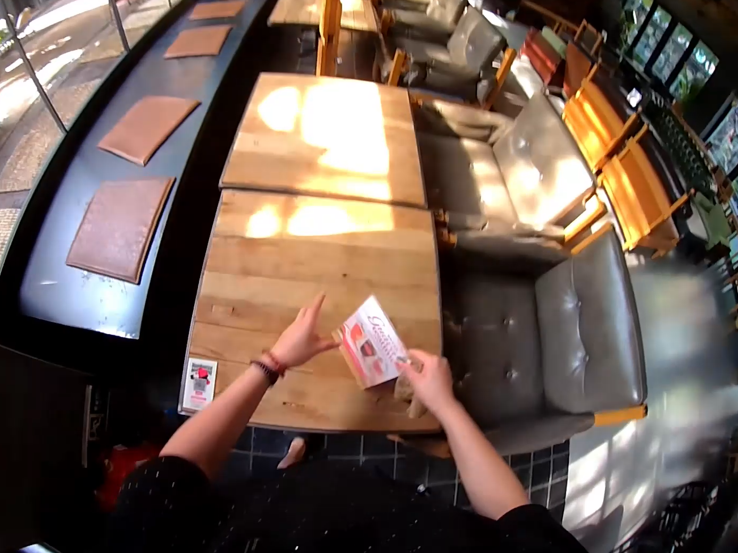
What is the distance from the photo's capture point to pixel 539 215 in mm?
1179

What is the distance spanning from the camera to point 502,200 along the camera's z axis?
1268 mm

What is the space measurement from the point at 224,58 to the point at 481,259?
5.485 feet

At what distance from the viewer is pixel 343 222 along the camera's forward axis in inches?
33.58

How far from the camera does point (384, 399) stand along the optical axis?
2.327ft

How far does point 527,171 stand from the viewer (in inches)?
49.54

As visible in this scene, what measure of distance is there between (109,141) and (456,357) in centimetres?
170.2

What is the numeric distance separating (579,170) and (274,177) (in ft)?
3.55

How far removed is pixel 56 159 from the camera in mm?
881

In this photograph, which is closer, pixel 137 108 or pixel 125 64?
pixel 137 108

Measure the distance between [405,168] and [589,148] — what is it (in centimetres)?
224.0

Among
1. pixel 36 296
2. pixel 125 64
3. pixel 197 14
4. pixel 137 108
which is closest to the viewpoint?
pixel 36 296

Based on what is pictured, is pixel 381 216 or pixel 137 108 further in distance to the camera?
pixel 137 108

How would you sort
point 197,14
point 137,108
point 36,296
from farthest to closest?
point 197,14 > point 137,108 > point 36,296

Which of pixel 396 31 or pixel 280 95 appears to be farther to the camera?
pixel 396 31

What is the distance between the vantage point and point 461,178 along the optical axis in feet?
4.33

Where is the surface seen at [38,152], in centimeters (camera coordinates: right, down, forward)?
(-171.1, -66.2, 95.8)

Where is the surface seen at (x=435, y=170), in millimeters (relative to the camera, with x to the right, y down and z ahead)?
(293, -448, 1333)

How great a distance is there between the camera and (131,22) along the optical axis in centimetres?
150.9

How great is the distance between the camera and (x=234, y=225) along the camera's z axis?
0.80m

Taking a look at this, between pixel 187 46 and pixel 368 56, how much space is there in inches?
72.57

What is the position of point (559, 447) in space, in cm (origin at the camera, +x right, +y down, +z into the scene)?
(108.4, 92.3, 139.2)

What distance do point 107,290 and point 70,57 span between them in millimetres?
3835
